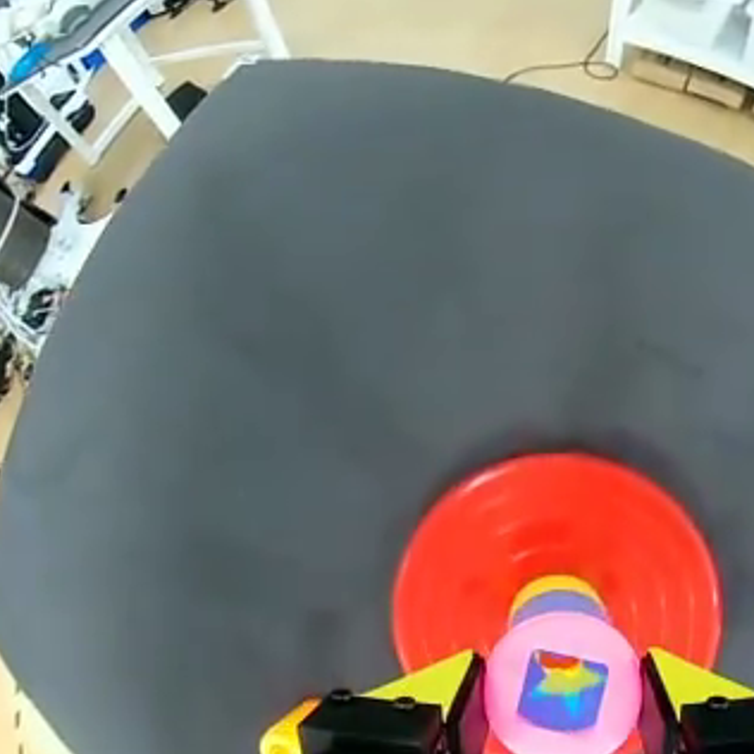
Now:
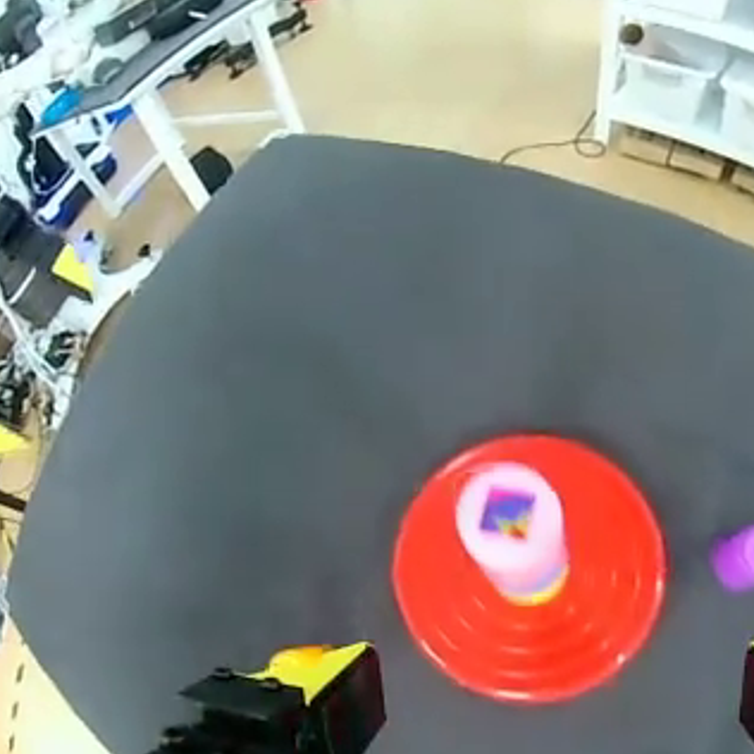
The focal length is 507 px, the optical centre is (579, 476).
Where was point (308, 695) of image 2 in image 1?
on the gripper
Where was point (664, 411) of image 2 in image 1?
[720, 412]
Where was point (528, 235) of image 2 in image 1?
[550, 176]
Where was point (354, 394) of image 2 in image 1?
[335, 386]
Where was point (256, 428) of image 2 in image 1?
[222, 429]
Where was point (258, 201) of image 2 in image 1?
[221, 143]
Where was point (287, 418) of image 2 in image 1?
[257, 417]
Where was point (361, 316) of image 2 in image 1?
[341, 282]
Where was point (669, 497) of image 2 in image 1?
[723, 520]
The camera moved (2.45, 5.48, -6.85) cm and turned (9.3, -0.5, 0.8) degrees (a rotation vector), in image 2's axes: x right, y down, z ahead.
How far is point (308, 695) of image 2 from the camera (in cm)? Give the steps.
Match in image 1: it moves with the camera, so can't triangulate
Depth ≈ 7.2 cm
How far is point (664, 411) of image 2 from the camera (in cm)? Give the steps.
Match in image 1: (720, 412)
Lens distortion: small
Corrected for the turn = (720, 412) rotated by (-9.3, 0.5, -0.8) degrees = (723, 493)
Disparity in y = 493 - 411 = 82 px
Pixels from centre = 493 - 476 = 17 px
Depth = (focal length · move down - pixels from centre · move ahead) / disparity = (507 · 5.48 - 17 · (-6.85)) / 82 = (2778.36 - (-116.45)) / 82 = 2894.81 / 82 = 35.3 cm
